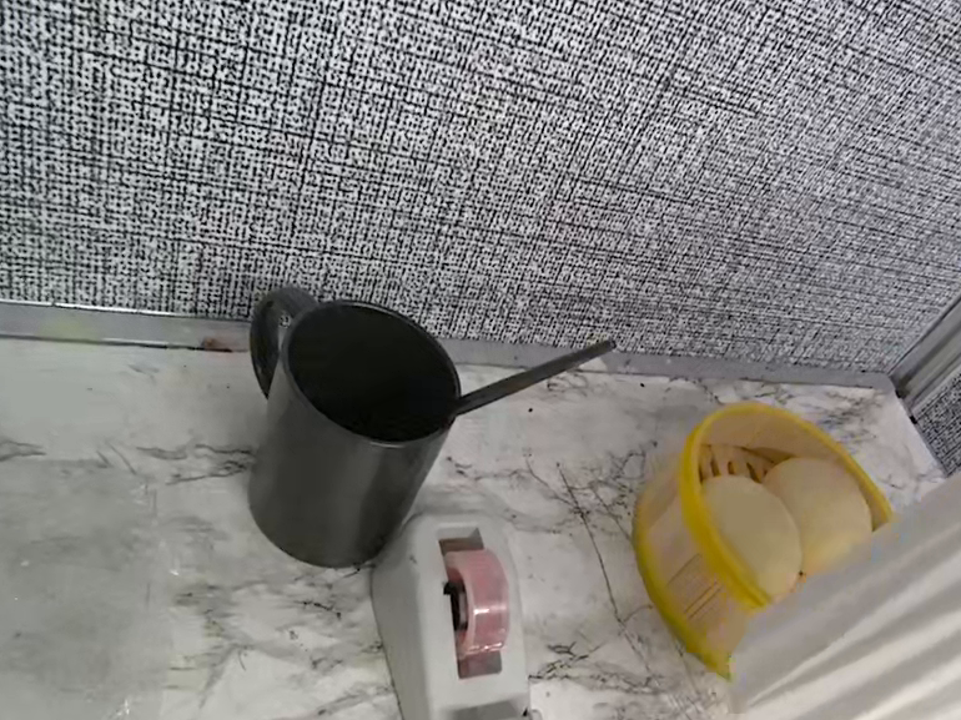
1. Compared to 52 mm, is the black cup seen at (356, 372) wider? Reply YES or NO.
YES
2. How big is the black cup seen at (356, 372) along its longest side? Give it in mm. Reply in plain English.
Measured end to end, the black cup seen at (356, 372) is approximately 116 mm.
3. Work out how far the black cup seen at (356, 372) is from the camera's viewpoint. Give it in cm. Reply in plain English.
The camera sees the black cup seen at (356, 372) at a depth of 40 cm.
